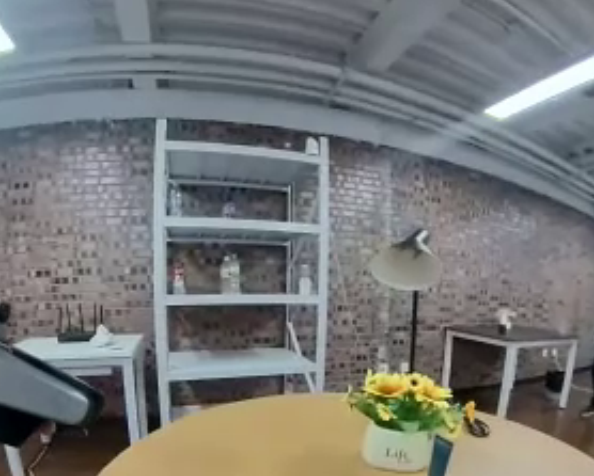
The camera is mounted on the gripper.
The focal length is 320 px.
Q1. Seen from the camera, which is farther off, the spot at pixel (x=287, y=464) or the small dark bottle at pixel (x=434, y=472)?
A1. spot at pixel (x=287, y=464)

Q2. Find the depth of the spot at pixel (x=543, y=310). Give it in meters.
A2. 3.62

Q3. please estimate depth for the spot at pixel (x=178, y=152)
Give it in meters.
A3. 1.83

